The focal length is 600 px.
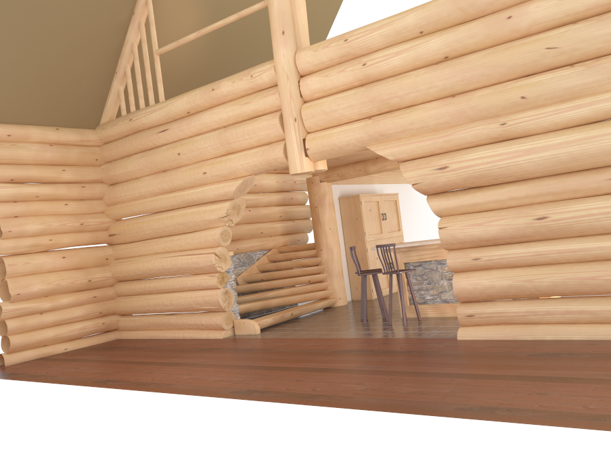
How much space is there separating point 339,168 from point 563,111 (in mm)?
6350

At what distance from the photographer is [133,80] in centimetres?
1260

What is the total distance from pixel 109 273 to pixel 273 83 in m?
5.51

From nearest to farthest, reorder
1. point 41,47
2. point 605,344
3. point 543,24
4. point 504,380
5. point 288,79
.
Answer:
point 504,380
point 605,344
point 543,24
point 288,79
point 41,47

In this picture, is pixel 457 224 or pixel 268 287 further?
pixel 268 287

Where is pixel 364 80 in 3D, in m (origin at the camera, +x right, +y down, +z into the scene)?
(0.85, -2.15, 8.71)

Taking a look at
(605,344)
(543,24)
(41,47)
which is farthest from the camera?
(41,47)

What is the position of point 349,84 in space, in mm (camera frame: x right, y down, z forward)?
(647, -2129, 8858)

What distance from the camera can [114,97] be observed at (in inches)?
486

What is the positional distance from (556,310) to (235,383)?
3.91 metres

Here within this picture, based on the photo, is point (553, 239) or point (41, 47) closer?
point (553, 239)

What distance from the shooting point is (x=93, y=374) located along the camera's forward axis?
8.76 meters

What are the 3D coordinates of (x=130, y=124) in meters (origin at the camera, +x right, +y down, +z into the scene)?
(-3.44, -2.05, 11.87)

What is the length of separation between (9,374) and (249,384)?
5124mm

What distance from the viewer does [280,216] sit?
1411cm

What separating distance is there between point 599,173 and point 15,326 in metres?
9.79

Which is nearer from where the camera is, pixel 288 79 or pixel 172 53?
pixel 288 79

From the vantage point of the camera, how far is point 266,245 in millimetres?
13622

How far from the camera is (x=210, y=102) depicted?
10573 mm

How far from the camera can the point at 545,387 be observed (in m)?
5.27

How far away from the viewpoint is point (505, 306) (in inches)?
296

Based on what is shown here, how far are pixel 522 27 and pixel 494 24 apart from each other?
0.34 m

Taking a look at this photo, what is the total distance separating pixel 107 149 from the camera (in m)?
12.4
